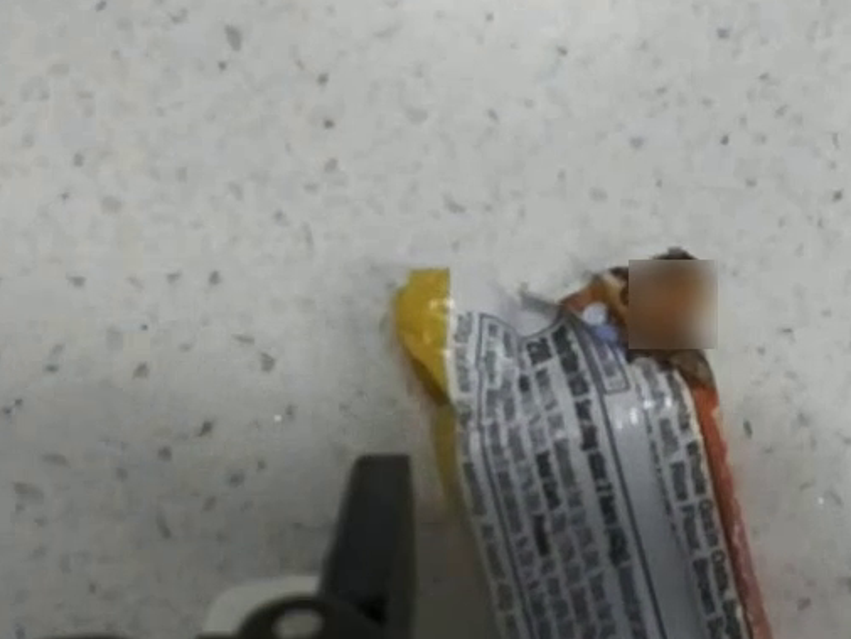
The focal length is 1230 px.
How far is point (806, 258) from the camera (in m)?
0.201
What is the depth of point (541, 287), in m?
0.200
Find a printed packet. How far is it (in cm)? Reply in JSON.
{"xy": [600, 526], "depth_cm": 17.7}
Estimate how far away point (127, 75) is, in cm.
19.4
